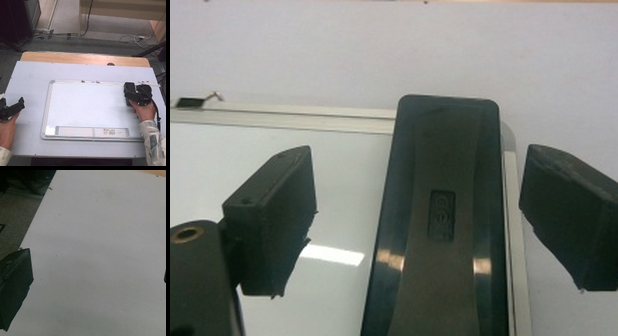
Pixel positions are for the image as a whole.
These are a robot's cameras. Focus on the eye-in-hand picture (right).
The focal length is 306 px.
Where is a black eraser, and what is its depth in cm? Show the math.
Position in the image: (443, 210)
Opposite edges: (380, 215), (504, 214)
Size in pixels = √((504 − 380)² + (215 − 214)²) = 124 px
True size ≈ 4.9 cm
Depth = focal length × true size / size in pixels = 306 × 4.9 / 124 = 12.1 cm
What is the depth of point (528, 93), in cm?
20.2
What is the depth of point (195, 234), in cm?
6.7
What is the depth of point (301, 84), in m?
0.216
